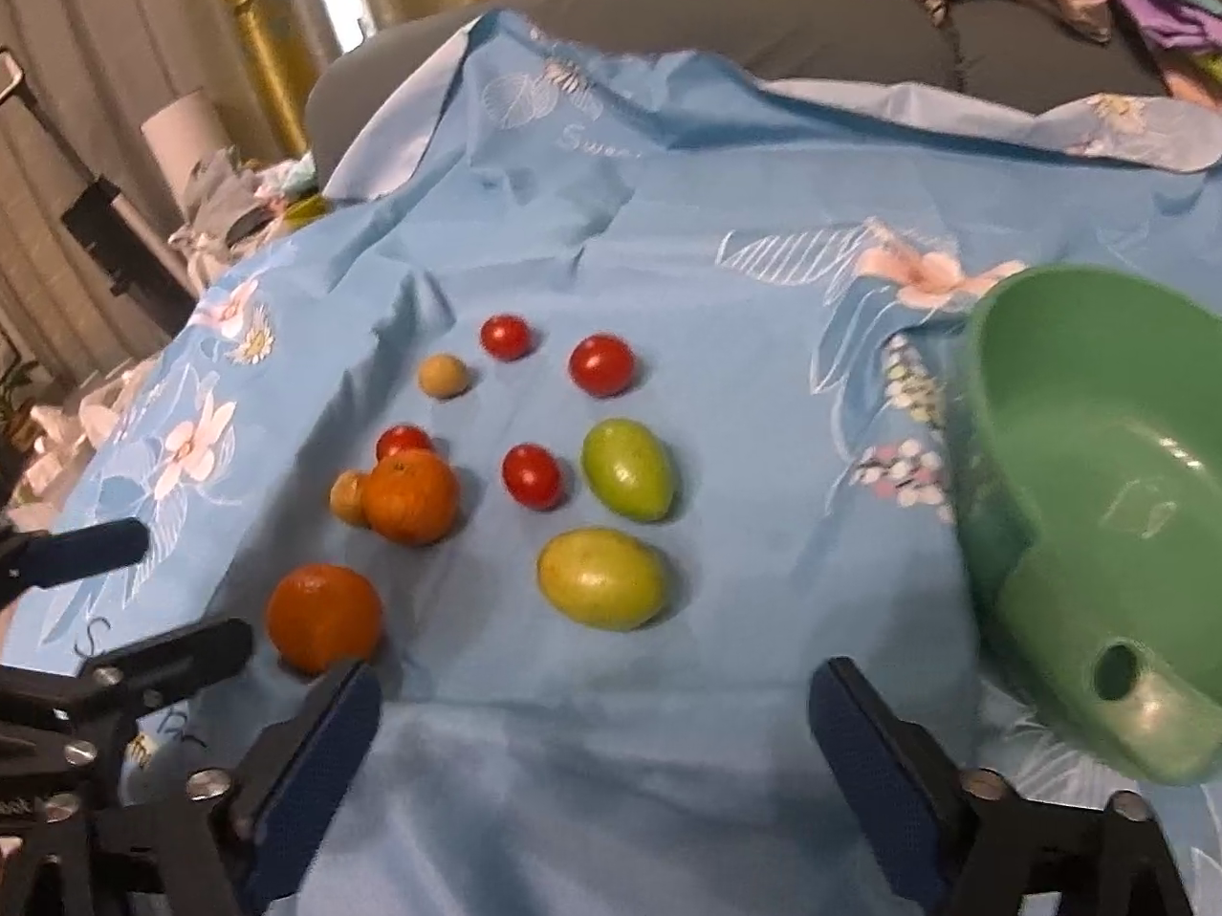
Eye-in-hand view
Query: A horizontal line sweeps up the photo from the bottom edge. Which of the tomato located at (600, 363) or the green fruit located at (596, 576) does it touch first?
Result: The green fruit
Query: Which of the small tan fruit located at (442, 377) or the green fruit located at (596, 576) survives longer if the picture is cropped downward from its top?
Result: The green fruit
Query: Suppose a depth-based mist overlay is applied to the picture. Which of the small tan fruit located at (442, 377) or the green fruit located at (596, 576) would be hidden more by the mist?
Result: The small tan fruit
